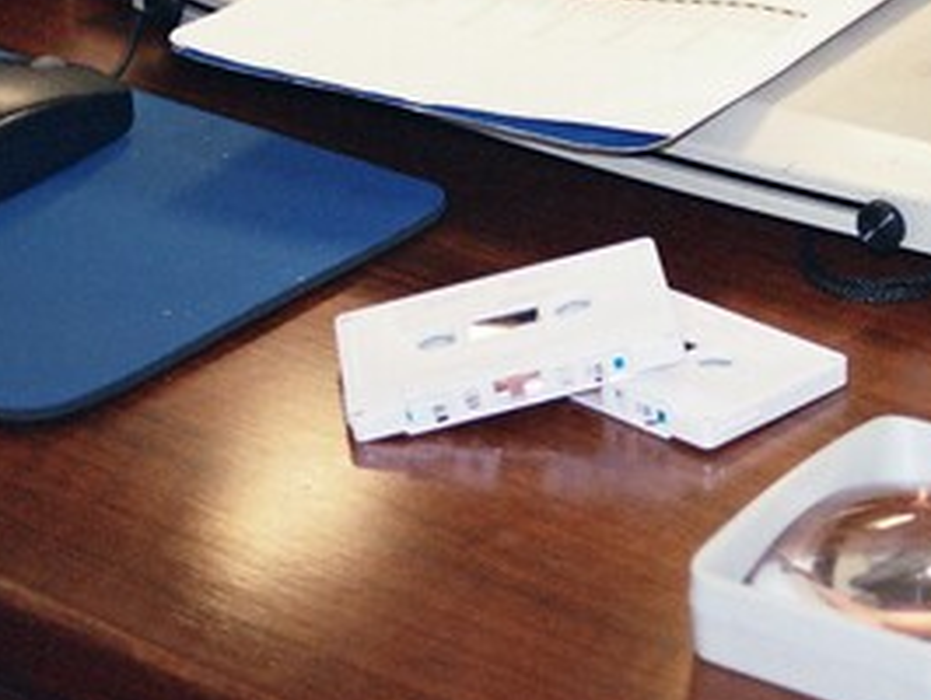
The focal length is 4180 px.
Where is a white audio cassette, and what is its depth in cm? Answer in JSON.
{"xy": [505, 341], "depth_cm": 122.4}
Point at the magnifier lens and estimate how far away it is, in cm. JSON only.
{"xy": [911, 554], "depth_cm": 112.1}
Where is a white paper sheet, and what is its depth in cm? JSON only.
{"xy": [579, 1], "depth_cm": 136.6}
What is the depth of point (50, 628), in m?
1.139
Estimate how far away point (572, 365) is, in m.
1.210
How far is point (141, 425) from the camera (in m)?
1.220
